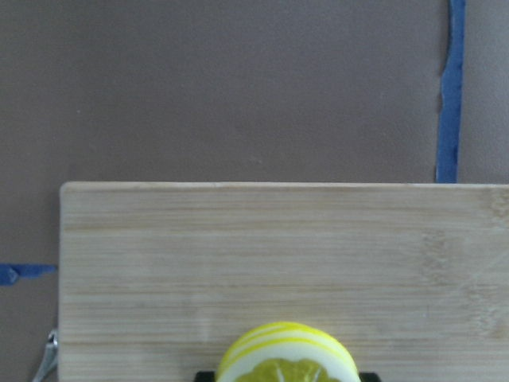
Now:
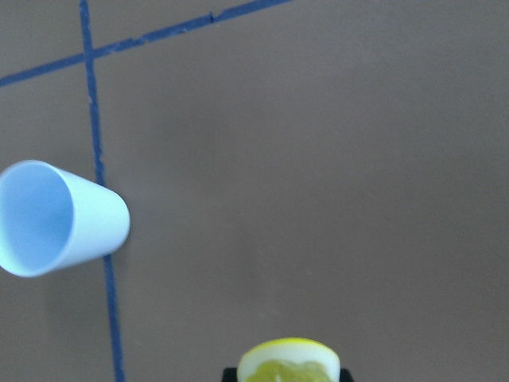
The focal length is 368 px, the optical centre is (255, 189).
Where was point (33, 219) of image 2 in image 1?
out of view
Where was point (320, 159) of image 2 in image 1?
out of view
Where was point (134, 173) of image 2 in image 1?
out of view
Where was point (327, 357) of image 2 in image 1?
moved
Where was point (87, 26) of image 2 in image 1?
out of view
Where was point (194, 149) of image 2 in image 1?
out of view
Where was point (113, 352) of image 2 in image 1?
out of view
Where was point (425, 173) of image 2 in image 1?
out of view
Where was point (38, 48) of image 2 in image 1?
out of view
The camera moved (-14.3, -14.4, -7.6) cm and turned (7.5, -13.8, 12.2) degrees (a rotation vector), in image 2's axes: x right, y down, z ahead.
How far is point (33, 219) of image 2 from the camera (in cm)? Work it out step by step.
In image 1: out of view, so can't triangulate
Depth ≈ 29.9 cm
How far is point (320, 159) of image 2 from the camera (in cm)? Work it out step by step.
In image 1: out of view, so can't triangulate
Depth ≈ 29.3 cm
